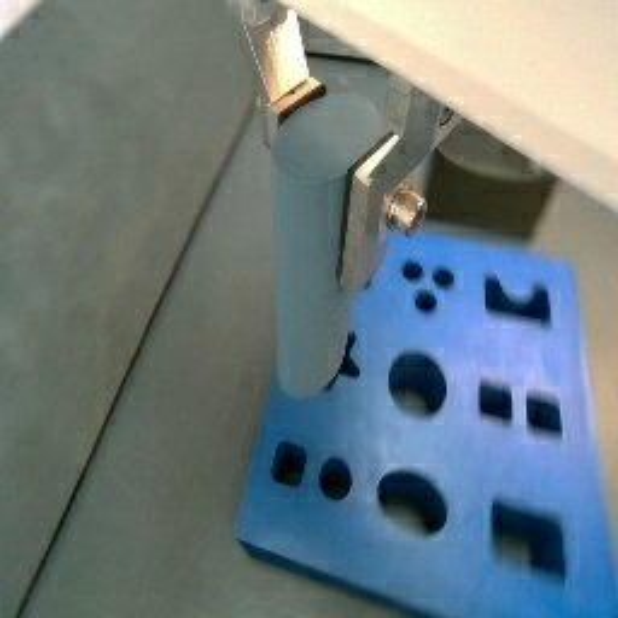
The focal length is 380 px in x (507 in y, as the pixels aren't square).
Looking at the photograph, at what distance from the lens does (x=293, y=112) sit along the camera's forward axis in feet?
0.41

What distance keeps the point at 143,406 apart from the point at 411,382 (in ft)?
0.79

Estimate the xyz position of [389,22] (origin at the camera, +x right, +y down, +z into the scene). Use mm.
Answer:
(17, -42, 73)

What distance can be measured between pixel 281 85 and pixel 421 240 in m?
0.25

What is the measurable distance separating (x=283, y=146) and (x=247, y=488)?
193 millimetres

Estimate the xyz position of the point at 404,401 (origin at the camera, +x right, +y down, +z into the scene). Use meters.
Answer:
(0.087, 0.058, 0.322)

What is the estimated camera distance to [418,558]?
0.763ft

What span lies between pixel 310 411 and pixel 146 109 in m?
0.31

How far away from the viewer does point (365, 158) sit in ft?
0.38

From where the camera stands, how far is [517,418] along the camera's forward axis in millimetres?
267

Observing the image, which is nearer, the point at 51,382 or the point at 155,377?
the point at 51,382

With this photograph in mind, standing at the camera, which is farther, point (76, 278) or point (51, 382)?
point (76, 278)

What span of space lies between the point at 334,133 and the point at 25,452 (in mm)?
305

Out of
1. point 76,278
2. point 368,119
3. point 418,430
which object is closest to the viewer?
point 368,119

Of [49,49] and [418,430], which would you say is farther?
[49,49]

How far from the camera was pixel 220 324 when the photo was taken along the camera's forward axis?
381mm

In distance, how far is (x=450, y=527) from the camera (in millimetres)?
239

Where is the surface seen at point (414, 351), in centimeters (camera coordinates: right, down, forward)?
(8.8, 2.3, 29.8)

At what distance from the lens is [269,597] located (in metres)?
0.27

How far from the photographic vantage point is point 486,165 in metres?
0.41

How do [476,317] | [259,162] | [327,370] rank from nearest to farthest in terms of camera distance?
[327,370]
[476,317]
[259,162]

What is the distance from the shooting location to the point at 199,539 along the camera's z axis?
0.29m

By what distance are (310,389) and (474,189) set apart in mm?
291
